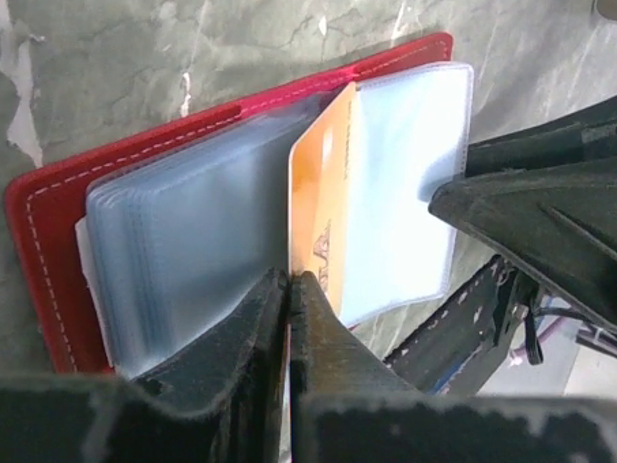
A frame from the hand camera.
What depth does the camera see the surface at (342, 180) at? Answer in millimeters. Format: JSON
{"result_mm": 172}
What depth does the camera see the surface at (64, 41) at? Answer in millimeters. Format: JSON
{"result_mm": 106}
What depth does the camera see the surface at (225, 157) at? Answer in millimeters. Format: JSON
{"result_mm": 132}
What depth does the camera see the surface at (568, 26) at? Answer in millimeters. Format: JSON
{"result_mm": 309}
What depth does the camera see the surface at (612, 11) at? Answer in millimeters. Format: JSON
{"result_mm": 320}
What depth does the camera see the surface at (384, 161) at? Answer in millimeters. Format: JSON
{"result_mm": 185}
If I'm looking through this camera, how far away is the surface at (76, 142)? Answer in millimeters. Format: JSON
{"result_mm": 116}
Please give distance of the surface at (342, 180) from the surface at (225, 157). Answer in millimeters. Format: JSON
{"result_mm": 50}
